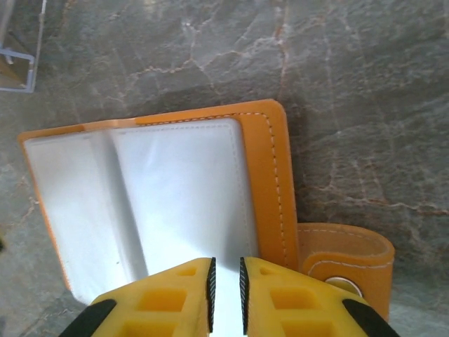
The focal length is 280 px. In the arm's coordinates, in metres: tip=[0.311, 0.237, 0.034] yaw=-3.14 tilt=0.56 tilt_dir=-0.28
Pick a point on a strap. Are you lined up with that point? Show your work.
Strap: pixel (356, 254)
Going straight down, the gripper lands at: (233, 263)
Error right in the image ~ 0.038 m
Error up in the image ~ 0.014 m
Image right, in the arm's axes = (cos(yaw), sin(yaw)) = (cos(-3.14), sin(-3.14)) = (-1.000, -0.002)
Image up, in the arm's axes = (-sin(yaw), cos(yaw)) = (0.002, -1.000)
Move = error right * image right + error up * image up = 0.038 * (-1.000, -0.002) + 0.014 * (0.002, -1.000) = (-0.038, -0.014) m
Goal = tip + move = (0.311, 0.237) + (-0.038, -0.014) = (0.273, 0.223) m
Length of the move = sqrt((-0.038)**2 + (-0.014)**2) = 0.040 m
Lined up (within 0.02 m)? 0.040 >= 0.02, so no
